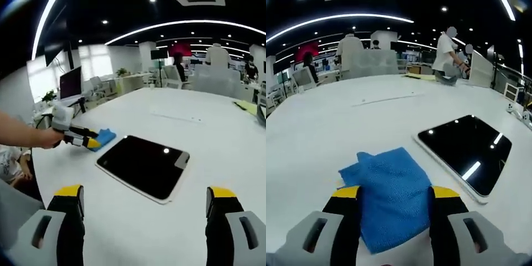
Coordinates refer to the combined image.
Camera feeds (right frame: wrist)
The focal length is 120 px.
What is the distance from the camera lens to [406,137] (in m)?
0.211

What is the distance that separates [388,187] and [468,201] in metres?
0.104

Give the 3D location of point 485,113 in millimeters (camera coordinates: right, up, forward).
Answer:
(329, 75, 351)

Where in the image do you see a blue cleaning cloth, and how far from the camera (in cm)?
(387,195), 10.2 cm

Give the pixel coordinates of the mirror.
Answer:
(466,151)

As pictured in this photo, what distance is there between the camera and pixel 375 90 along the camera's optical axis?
18.37 inches

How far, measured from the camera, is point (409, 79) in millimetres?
724

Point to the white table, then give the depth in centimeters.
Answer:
(319, 127), 22.9 centimeters

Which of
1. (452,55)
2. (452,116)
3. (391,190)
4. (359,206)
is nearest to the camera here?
(359,206)

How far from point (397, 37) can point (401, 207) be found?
22.099 feet

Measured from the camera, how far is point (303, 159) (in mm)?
149

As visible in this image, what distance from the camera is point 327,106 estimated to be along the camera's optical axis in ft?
1.098

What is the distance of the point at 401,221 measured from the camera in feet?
0.282

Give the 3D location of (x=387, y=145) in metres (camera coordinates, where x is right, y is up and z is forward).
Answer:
(-0.019, -0.021, 0.191)

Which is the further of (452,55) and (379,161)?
(452,55)

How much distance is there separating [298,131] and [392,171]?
0.264 metres

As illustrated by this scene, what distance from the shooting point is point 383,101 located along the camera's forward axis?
361 mm

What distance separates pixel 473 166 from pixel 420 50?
21.834 ft

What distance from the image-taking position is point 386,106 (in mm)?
324

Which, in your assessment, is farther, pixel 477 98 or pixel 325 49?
pixel 325 49
